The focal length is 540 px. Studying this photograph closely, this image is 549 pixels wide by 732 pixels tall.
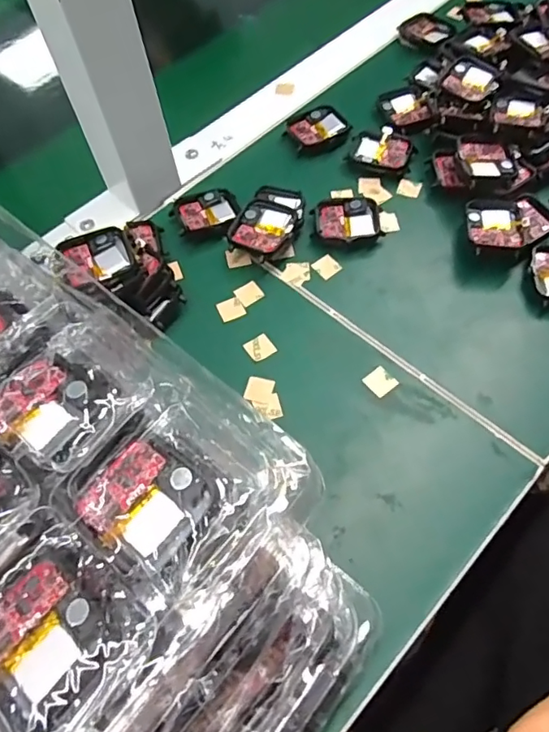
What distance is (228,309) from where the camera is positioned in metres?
0.34

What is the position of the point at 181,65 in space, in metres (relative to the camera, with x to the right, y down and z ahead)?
(-0.204, -0.661, 1.182)

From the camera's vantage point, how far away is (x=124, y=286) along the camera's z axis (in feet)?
1.02

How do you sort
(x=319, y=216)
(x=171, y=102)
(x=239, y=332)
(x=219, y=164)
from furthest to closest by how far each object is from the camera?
(x=171, y=102) → (x=219, y=164) → (x=319, y=216) → (x=239, y=332)

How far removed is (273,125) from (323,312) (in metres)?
0.18

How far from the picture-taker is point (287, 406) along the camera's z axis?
30.8 cm

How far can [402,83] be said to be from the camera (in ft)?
1.42

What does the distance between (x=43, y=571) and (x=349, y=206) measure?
29.3 centimetres

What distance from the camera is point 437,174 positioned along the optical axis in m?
0.38

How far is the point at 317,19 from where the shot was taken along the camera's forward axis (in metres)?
1.30

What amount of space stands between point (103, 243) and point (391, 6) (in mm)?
414

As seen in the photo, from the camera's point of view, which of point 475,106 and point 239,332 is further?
point 475,106

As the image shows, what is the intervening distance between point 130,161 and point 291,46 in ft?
3.76

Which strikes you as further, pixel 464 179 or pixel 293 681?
pixel 464 179

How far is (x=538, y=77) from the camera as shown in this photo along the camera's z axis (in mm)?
381

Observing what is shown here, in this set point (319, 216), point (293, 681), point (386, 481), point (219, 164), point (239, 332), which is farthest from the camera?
point (219, 164)

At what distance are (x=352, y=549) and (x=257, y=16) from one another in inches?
51.39

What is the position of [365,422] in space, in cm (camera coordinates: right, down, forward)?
(5.1, 3.2, 30.1)

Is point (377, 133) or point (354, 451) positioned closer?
point (354, 451)

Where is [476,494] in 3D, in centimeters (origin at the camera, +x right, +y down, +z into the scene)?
(10.3, 6.6, 27.6)

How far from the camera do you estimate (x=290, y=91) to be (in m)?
0.45

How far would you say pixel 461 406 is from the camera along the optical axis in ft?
0.99

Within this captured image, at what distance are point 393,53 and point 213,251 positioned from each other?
255 mm
